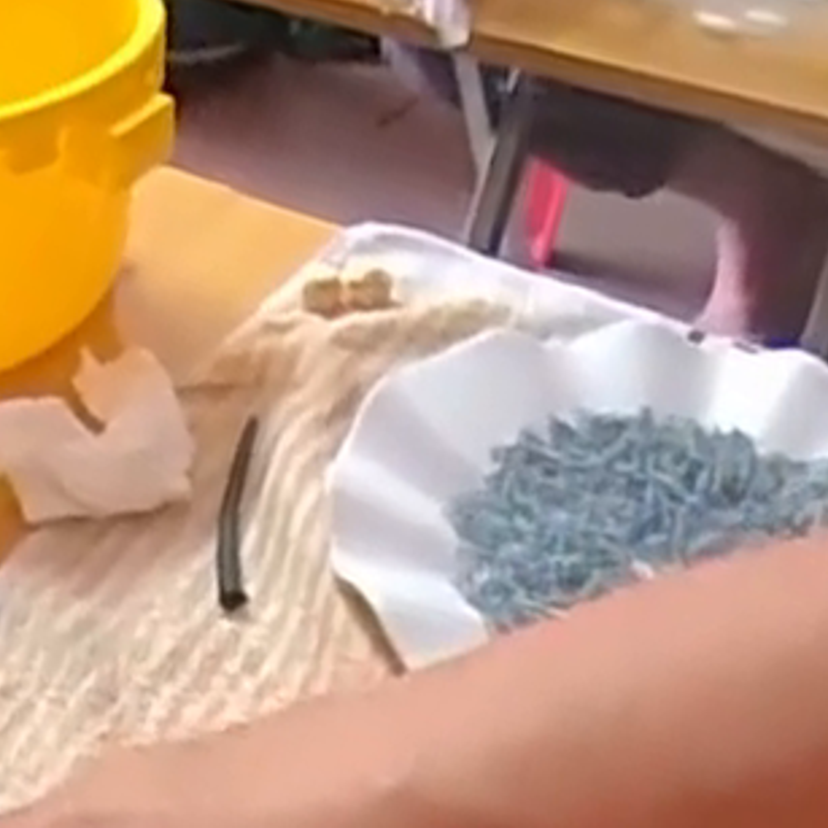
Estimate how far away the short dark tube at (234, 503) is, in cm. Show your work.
Edge pixels: (247, 417), (233, 614)
Real span ≈ 5.6 cm
Span in pixels = √((247 − 233)² + (614 − 417)²) = 197 px
Focal length ≈ 1840 px
Distance = focal length × real span ÷ span in pixels = 1840 × 5.6 ÷ 197 = 52.3 cm
